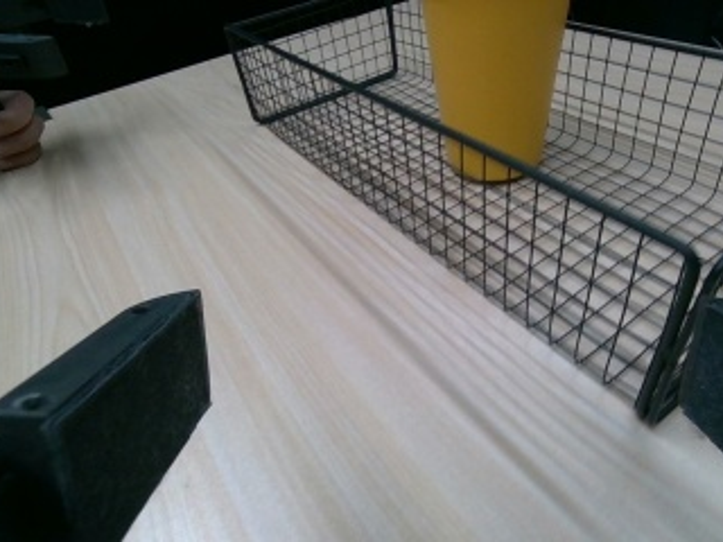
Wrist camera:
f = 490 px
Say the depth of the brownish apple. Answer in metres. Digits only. No brownish apple in view
Tell me the distance between the camera and the cup. Answer in metres. Digits only. 0.244
Range to pixel (588, 414) (metres)? Digits only. 0.175
Please report the distance between the lens and pixel (55, 333). Answer in metres. Digits only. 0.258
